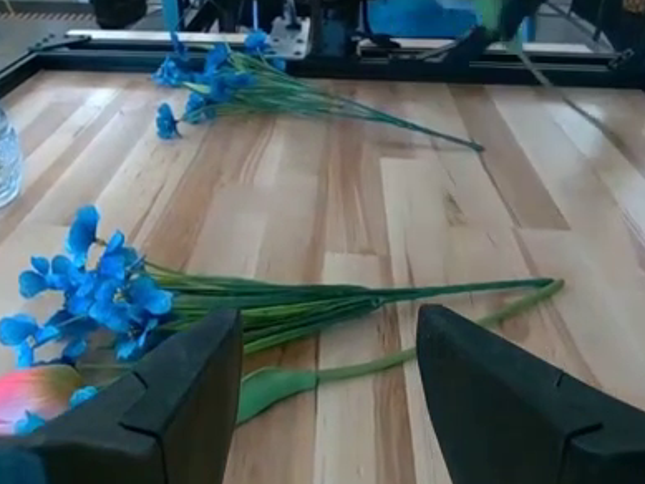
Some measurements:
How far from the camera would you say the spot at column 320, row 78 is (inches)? Approx. 25.2 inches
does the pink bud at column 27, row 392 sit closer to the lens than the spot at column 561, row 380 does No
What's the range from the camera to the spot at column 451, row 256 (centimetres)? Approx. 36.5 centimetres
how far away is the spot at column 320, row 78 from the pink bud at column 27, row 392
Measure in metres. Approx. 0.509 metres
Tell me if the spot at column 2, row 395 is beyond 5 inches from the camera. Yes
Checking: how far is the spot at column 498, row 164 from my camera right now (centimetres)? Approx. 47.4 centimetres
